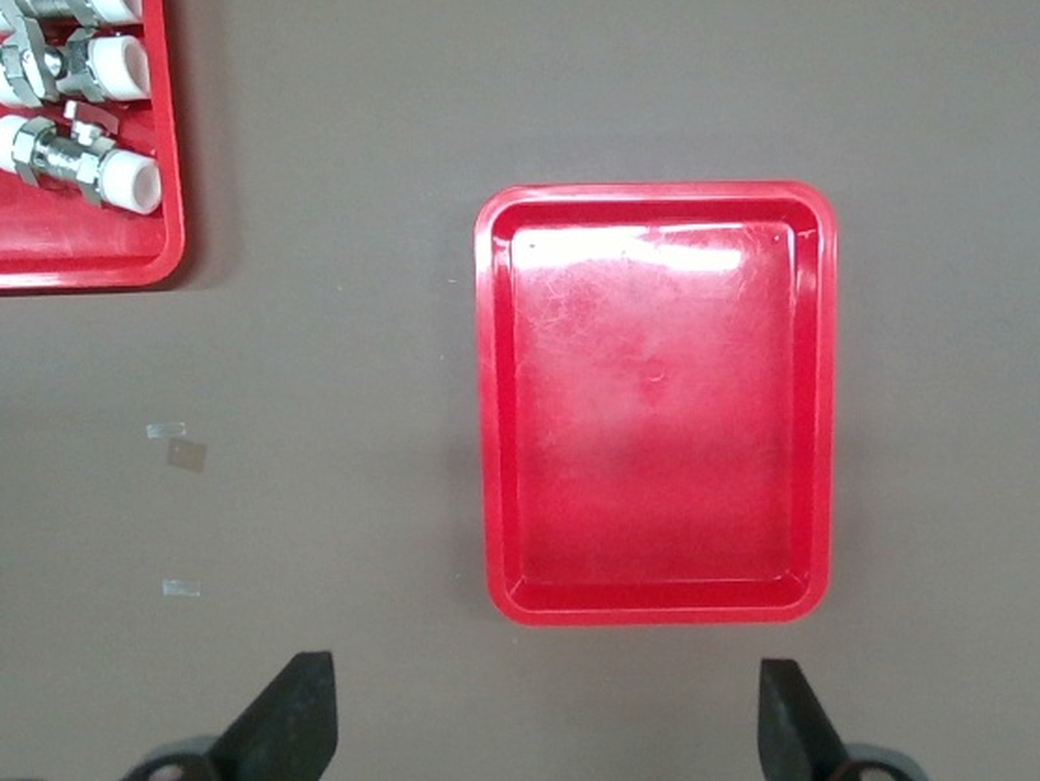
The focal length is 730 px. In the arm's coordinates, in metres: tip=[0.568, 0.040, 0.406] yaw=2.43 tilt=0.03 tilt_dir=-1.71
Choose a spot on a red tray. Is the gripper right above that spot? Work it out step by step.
Red tray: at (658, 314)
Going straight down, the gripper lands at: (592, 438)
Offset right in the image ≈ 0.053 m
Offset up in the image ≈ 0.096 m
Image right, in the arm's axes = (cos(yaw), sin(yaw)) = (cos(2.43), sin(2.43)) = (-0.757, 0.653)
Image up, in the arm's axes = (-sin(yaw), cos(yaw)) = (-0.653, -0.757)
Move = offset right × image right + offset up × image up = 0.053 × (-0.757, 0.653) + 0.096 × (-0.653, -0.757) = (-0.103, -0.038) m
Target = tip + move = (0.568, 0.040) + (-0.103, -0.038) = (0.465, 0.002) m
Length of the move = √((-0.103)² + (-0.038)²) = 0.110 m
Lined up (within 0.02 m)? 0.110 ≥ 0.02, so no
